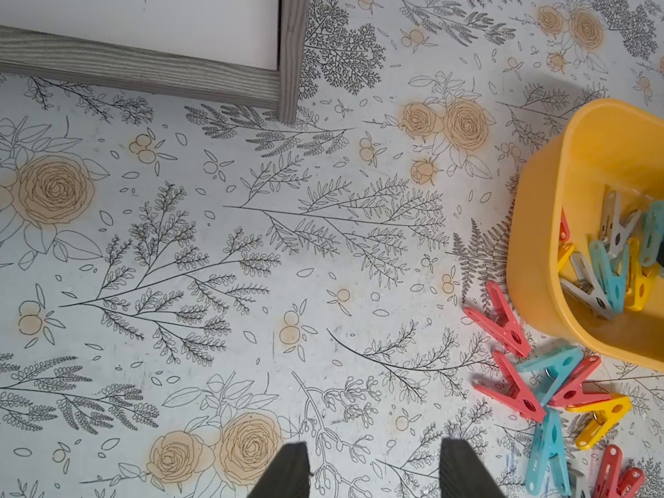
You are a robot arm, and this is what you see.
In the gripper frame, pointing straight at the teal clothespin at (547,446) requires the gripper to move down.
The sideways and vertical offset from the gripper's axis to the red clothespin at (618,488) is 190mm to the right and 186mm down.
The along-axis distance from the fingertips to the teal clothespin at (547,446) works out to 106mm.
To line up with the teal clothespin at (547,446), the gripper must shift right.
